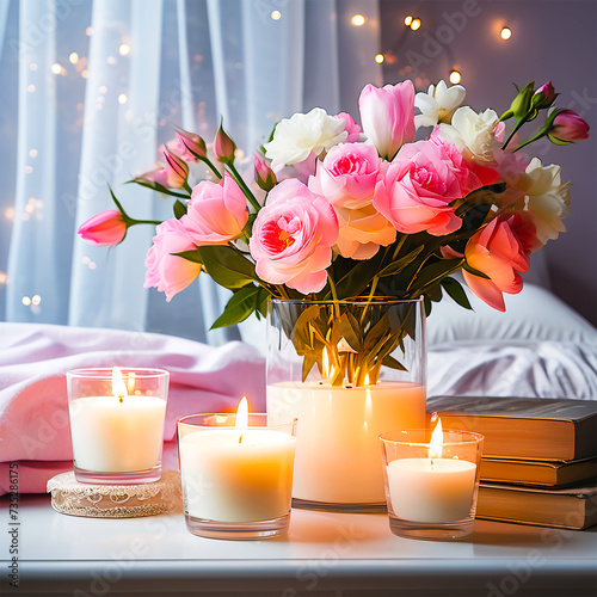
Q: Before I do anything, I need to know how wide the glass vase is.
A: 4.6in
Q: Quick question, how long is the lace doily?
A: 3.7in
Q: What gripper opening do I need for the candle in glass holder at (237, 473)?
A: 2.9in
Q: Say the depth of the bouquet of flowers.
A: 32.0in
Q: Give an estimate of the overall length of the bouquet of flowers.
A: 13.6in
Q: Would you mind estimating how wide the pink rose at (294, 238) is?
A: 2.3in
